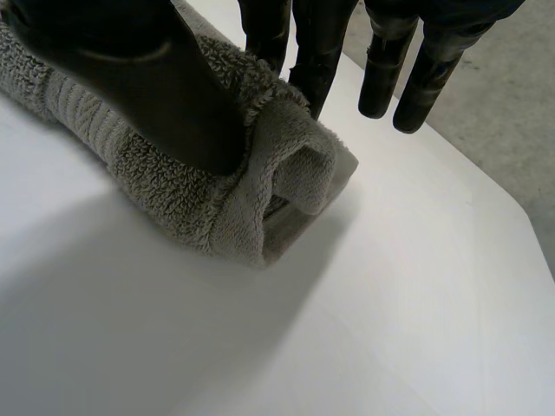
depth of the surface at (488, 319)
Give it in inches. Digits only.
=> 11.9
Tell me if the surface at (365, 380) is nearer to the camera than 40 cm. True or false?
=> true
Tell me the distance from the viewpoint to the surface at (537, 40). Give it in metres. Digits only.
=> 0.497
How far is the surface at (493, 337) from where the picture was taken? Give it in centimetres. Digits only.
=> 29.2
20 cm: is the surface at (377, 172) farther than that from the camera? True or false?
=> true
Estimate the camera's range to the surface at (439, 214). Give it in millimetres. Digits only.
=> 381
